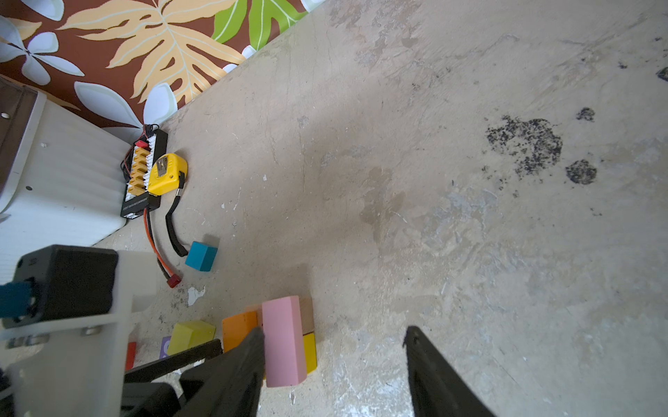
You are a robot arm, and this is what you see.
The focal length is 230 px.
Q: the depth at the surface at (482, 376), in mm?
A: About 172 millimetres.
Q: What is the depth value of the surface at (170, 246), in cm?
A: About 34 centimetres.
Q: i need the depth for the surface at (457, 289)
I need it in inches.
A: About 8 inches.
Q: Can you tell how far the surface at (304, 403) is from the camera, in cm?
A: About 21 centimetres.
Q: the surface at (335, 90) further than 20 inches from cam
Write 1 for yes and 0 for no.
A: 0
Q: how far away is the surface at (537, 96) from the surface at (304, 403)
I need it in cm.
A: About 33 centimetres.
